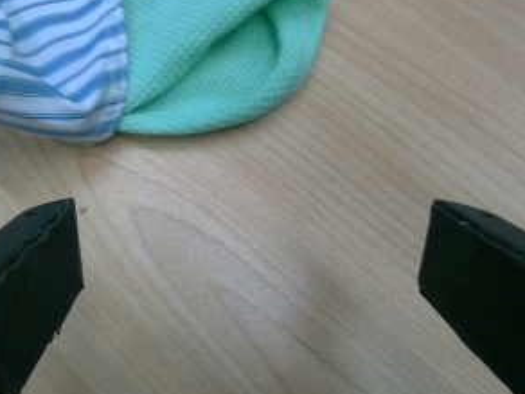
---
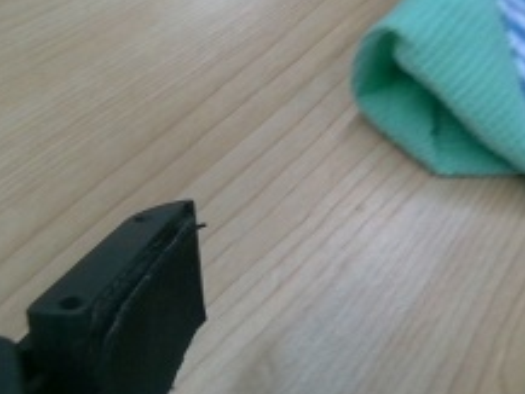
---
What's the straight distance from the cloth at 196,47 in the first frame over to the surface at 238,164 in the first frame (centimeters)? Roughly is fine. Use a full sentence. The 3D distance between the cloth at 196,47 in the first frame and the surface at 238,164 in the first frame comes to 4 cm.
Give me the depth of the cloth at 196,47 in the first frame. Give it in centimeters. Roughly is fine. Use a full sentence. Measured from the camera, the cloth at 196,47 in the first frame is 14 cm away.
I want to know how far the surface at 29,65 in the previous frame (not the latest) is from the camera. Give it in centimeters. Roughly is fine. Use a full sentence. The surface at 29,65 in the previous frame (not the latest) sits 11 cm from the camera.
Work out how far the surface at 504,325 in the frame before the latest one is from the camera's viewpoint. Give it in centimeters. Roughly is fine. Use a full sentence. The surface at 504,325 in the frame before the latest one appears at a camera distance of 8 cm.
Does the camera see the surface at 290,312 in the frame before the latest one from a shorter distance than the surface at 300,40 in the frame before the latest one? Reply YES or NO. YES
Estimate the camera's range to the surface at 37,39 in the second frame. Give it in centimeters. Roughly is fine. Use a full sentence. Measured from the camera, the surface at 37,39 in the second frame is 21 cm away.
